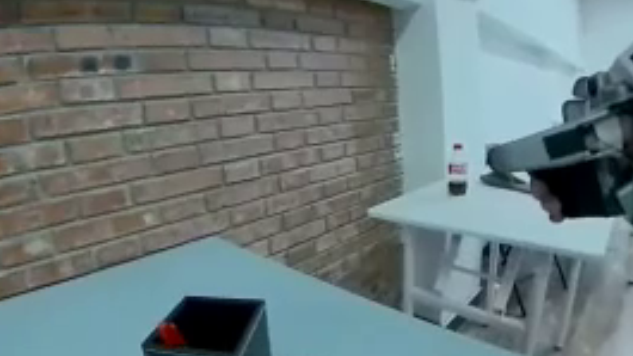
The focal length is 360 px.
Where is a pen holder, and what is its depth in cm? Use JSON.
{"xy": [209, 340], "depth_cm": 33.3}
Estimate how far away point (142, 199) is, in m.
0.756
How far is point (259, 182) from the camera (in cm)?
94.7
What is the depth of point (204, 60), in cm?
82.0
